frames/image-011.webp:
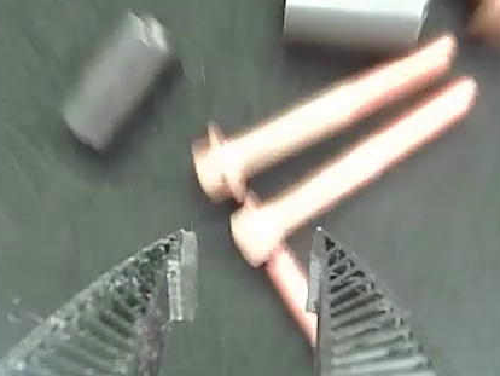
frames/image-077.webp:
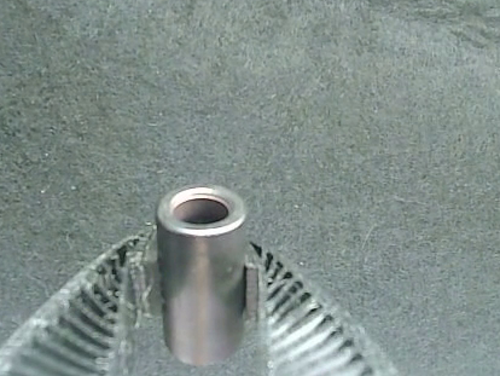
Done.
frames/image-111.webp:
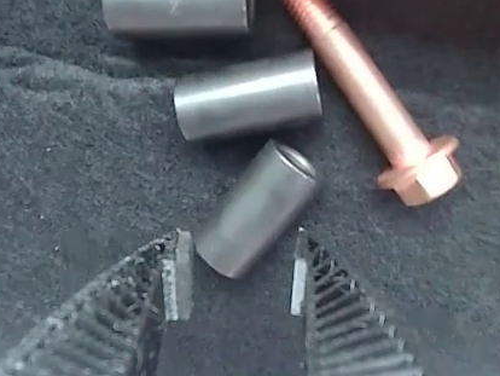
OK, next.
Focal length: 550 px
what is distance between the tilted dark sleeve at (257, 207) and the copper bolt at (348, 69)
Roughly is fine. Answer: 4 centimetres
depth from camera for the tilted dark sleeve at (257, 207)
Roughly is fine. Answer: 14 centimetres
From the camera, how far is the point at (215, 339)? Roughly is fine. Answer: 18 centimetres
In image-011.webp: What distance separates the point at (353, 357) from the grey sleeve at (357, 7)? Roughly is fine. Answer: 9 centimetres
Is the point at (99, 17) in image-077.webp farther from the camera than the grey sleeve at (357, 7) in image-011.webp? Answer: Yes
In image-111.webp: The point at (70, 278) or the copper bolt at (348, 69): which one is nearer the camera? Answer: The copper bolt at (348, 69)
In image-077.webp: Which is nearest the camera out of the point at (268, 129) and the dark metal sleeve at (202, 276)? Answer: The dark metal sleeve at (202, 276)
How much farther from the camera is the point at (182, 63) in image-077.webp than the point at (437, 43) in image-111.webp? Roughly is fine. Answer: 4 centimetres
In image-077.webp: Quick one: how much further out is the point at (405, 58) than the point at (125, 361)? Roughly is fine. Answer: 12 centimetres
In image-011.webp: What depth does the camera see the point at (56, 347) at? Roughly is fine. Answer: 9 centimetres
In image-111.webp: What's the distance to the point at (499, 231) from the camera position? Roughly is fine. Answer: 15 centimetres
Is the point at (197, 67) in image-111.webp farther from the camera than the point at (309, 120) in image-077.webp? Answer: No
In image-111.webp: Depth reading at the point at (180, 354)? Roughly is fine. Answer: 18 centimetres
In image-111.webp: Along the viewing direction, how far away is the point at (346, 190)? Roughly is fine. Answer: 16 centimetres
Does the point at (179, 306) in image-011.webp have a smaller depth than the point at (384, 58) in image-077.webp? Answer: Yes
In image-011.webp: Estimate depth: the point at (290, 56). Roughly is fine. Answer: 16 centimetres
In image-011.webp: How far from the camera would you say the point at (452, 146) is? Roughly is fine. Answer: 16 centimetres
